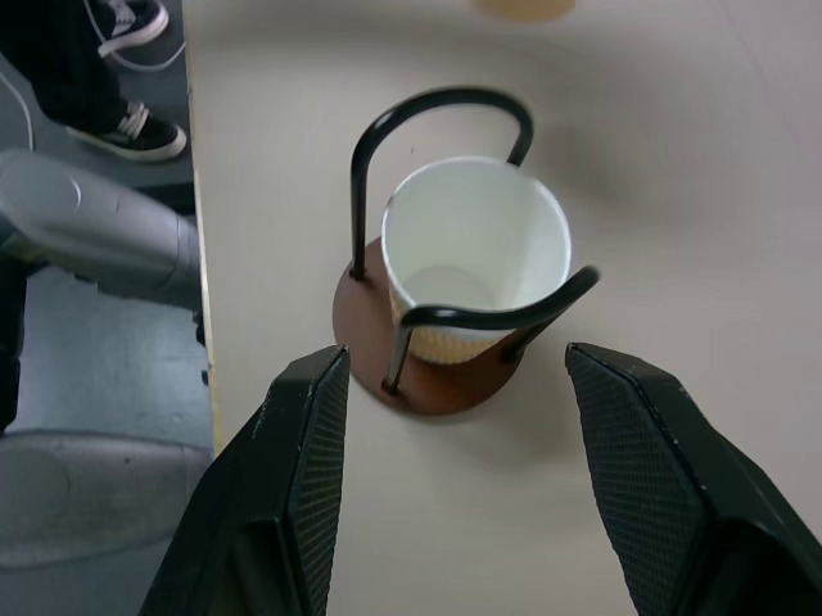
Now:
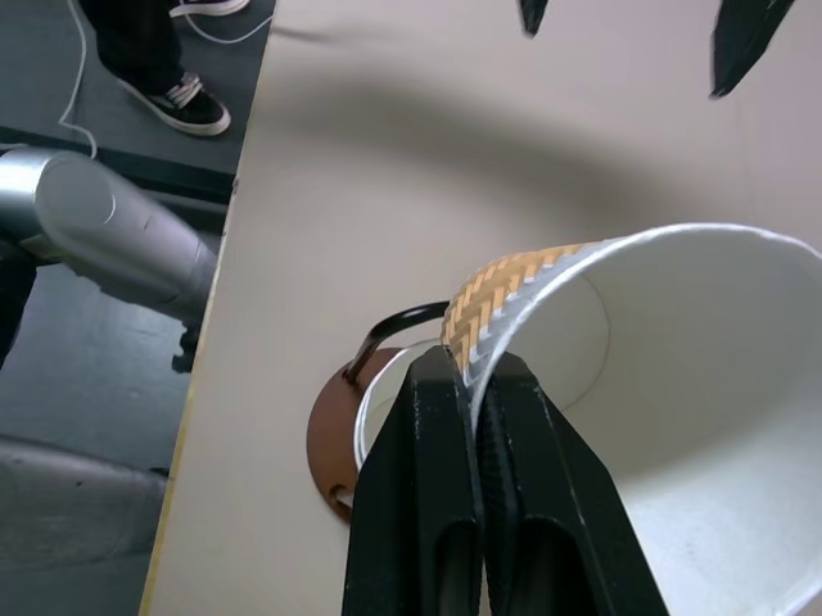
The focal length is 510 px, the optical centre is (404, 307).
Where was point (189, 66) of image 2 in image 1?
[130, 96]
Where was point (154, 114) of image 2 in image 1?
[112, 153]
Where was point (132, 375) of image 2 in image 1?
[169, 402]
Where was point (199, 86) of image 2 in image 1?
[146, 112]
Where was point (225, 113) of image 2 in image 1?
[179, 131]
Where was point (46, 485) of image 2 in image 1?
[96, 467]
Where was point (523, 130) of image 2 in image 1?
out of view
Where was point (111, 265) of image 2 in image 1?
[95, 252]
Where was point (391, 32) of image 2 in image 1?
out of view
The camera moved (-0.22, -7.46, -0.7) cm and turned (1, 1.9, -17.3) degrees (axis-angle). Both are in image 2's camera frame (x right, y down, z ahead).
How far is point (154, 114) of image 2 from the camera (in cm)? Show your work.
Match in image 1: (112, 153)
Lens distortion: small
With the camera's turn undone = (112, 153) rotated by (-1, -1.9, 17.3) degrees = (150, 77)
Shift in y = 77 − 114 = -37 px
Pixels from centre = 77 − 307 = -230 px
Depth = (focal length × move down − pixels from centre × move ahead) / shift = (510 × (-7.46) − (-230) × (-0.7)) / (-37) = (-3804.6 − 161) / (-37) = -3965.6 / (-37) = 107.2 cm
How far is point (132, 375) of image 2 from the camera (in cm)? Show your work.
Match in image 1: (169, 402)
Lens distortion: small
With the camera's turn undone = (169, 402) rotated by (-1, -1.9, 17.3) degrees = (128, 334)
Shift in y = 334 − 375 = -41 px
Pixels from centre = 334 − 307 = 27 px
Depth = (focal length × move down − pixels from centre × move ahead) / shift = (510 × (-7.46) − 27 × (-0.7)) / (-41) = (-3804.6 − (-18.9)) / (-41) = -3785.7 / (-41) = 92.3 cm
